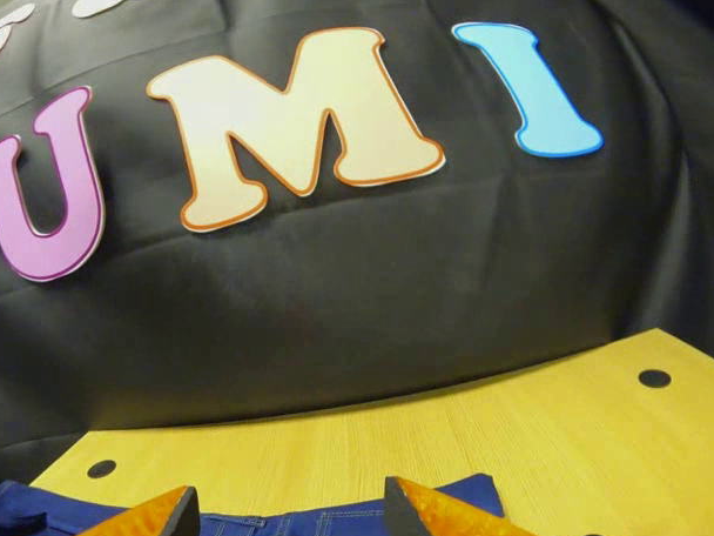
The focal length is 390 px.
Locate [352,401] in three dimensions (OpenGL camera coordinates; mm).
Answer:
(-1, -234, -552)

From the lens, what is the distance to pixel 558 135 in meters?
0.502

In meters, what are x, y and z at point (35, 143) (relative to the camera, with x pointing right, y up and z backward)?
(-0.500, 0.269, -0.417)

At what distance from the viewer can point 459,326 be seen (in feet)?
1.763

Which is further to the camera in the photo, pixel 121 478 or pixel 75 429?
pixel 75 429

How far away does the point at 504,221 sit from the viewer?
1.687 ft

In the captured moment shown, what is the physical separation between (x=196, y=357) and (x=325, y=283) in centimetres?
23.6

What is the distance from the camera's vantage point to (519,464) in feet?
1.104

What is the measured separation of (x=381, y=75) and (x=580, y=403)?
0.577m

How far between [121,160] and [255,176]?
8.08 inches

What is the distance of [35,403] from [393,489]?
75.4cm

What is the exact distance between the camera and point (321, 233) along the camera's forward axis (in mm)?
492

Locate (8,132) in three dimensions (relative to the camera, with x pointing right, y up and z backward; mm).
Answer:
(-580, 322, -405)

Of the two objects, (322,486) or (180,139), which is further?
(180,139)

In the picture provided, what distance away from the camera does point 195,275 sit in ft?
1.594

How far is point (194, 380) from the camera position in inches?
20.46

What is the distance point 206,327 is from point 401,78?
0.504 m

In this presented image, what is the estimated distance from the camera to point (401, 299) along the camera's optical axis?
0.522 m

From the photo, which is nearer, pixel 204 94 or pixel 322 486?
pixel 322 486

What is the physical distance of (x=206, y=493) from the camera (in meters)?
0.363

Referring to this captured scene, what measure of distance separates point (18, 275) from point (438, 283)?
683mm
